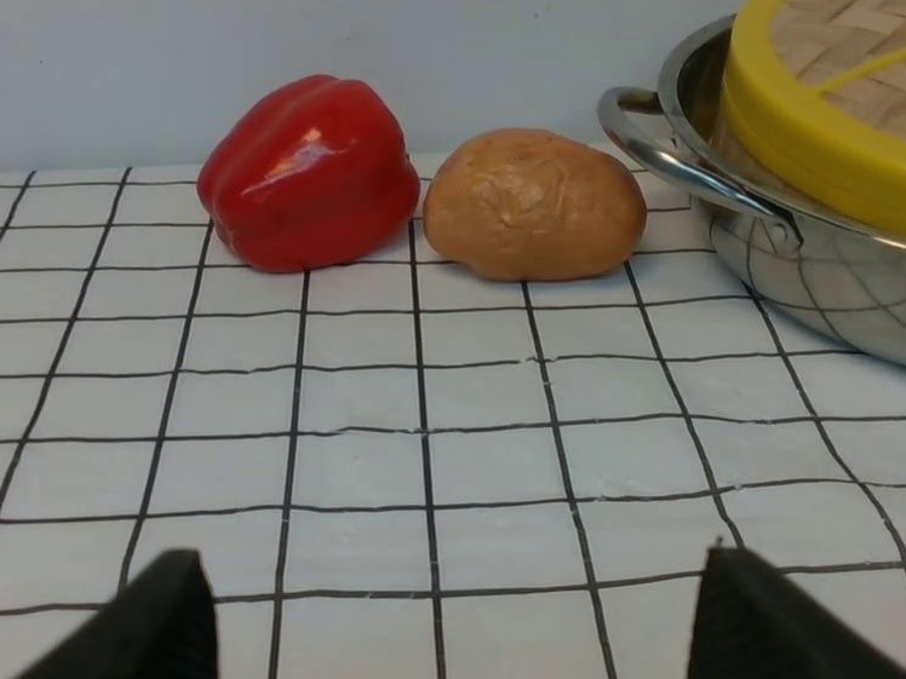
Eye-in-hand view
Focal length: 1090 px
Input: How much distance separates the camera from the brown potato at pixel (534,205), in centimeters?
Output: 43.3 cm.
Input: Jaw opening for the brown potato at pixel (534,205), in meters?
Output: 0.062 m.
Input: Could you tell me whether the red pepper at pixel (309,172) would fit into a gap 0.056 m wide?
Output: No.
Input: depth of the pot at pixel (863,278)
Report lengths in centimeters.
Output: 39.9 cm.
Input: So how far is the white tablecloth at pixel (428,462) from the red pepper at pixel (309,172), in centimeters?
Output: 14.3 cm.
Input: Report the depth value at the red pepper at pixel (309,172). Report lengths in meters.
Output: 0.450 m.
